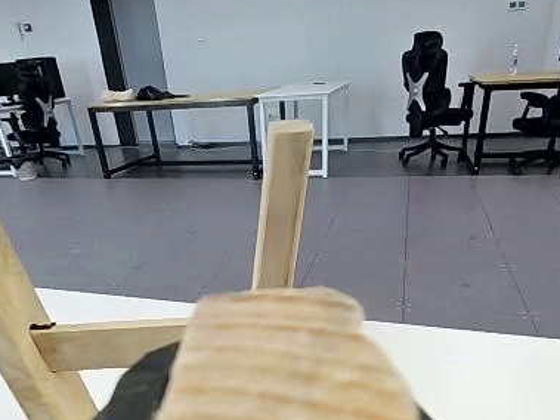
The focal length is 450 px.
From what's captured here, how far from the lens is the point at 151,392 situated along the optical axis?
0.221ft

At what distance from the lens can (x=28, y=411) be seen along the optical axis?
153mm

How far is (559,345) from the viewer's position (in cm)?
35.0

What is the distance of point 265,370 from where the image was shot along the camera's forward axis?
6.7cm

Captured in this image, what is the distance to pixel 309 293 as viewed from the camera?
0.08 meters

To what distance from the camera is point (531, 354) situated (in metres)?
0.34

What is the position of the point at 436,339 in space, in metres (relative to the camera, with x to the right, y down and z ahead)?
(0.133, 0.109, 0.369)

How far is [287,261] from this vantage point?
0.15 meters

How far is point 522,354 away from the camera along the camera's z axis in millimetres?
344

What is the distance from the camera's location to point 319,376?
0.07m
